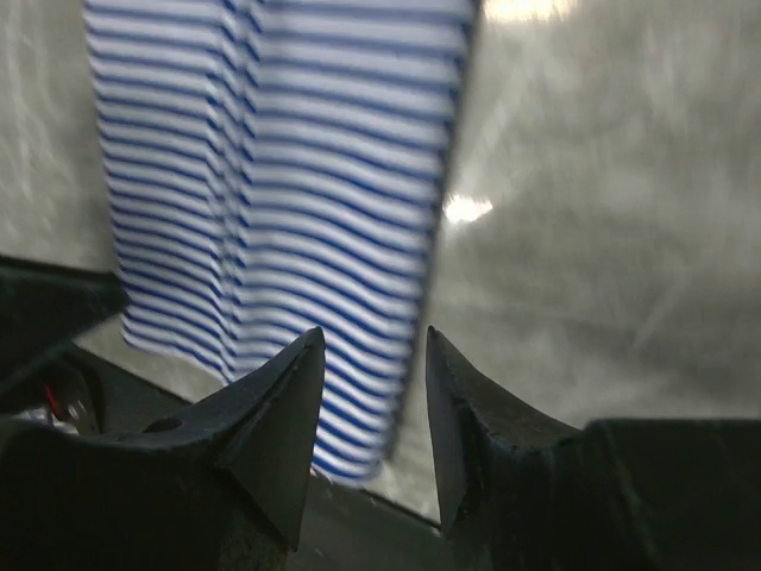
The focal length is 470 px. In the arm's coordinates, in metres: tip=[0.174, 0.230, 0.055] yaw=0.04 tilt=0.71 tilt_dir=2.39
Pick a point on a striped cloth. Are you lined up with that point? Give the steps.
Striped cloth: at (276, 133)
Spot straight below the gripper: (438, 290)
Gap right in the picture ≈ -0.077 m
Gap up in the picture ≈ 0.057 m
Picture right, in the arm's axes = (cos(yaw), sin(yaw)) = (cos(0.04), sin(0.04)) = (0.999, 0.040)
Picture up, in the arm's axes = (-sin(yaw), cos(yaw)) = (-0.040, 0.999)
Move = gap right · picture right + gap up · picture up = -0.077 · (0.999, 0.040) + 0.057 · (-0.040, 0.999) = (-0.079, 0.054) m
New position = tip + move = (0.174, 0.230) + (-0.079, 0.054) = (0.095, 0.284) m
Length of the move = √((-0.079)² + 0.054²) = 0.096 m
Lined up (within 0.02 m)? 0.096 ≥ 0.02, so no
